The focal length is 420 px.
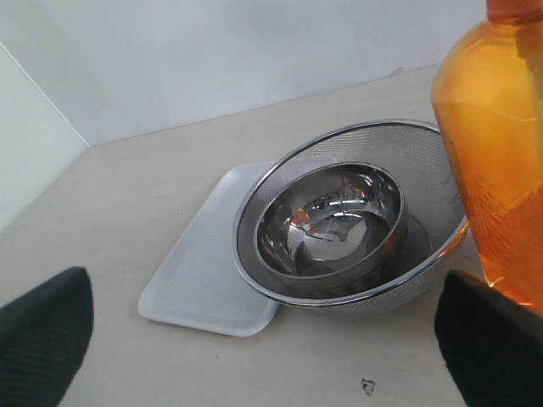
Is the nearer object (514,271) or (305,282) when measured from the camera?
(514,271)

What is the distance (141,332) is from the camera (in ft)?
1.546

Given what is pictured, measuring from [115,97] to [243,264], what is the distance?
0.714 m

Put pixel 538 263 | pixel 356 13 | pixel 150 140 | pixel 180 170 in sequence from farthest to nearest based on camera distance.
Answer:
1. pixel 150 140
2. pixel 180 170
3. pixel 356 13
4. pixel 538 263

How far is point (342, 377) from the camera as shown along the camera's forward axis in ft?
1.044

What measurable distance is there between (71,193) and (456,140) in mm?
905

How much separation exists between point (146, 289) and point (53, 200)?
1.833 ft

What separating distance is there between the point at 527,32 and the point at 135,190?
0.720 metres

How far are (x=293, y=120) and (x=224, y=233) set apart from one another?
257 millimetres

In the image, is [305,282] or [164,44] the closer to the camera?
[305,282]

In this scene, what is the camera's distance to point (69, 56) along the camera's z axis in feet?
2.963

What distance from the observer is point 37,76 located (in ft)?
3.246

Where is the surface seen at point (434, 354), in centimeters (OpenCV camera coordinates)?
(11.6, 11.9, 29.7)

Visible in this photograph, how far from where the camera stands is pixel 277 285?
346mm

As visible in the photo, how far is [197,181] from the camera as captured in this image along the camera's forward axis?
0.702 meters

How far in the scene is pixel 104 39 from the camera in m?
0.834

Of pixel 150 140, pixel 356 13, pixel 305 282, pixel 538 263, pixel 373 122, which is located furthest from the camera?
pixel 150 140

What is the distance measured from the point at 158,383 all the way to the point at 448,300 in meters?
0.372

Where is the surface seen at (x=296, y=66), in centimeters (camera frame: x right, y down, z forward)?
(4.5, -20.6, 72.3)

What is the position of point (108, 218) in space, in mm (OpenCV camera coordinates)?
(-291, 58, 753)

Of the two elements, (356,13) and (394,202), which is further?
(356,13)

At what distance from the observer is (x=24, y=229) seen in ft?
2.974

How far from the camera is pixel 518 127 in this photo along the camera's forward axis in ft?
0.604
